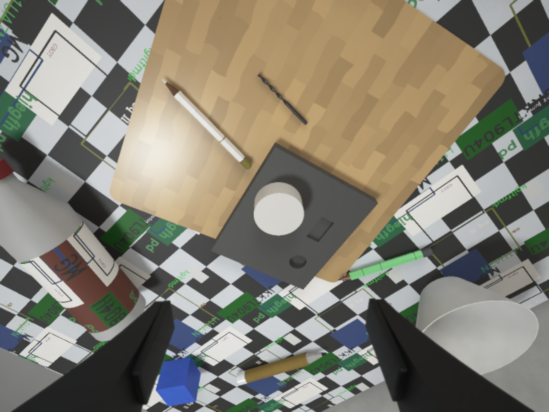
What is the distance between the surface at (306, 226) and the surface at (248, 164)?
9 cm
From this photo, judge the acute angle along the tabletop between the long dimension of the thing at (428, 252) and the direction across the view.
23°
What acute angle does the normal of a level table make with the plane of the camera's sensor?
59°
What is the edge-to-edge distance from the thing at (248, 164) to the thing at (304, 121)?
6 cm
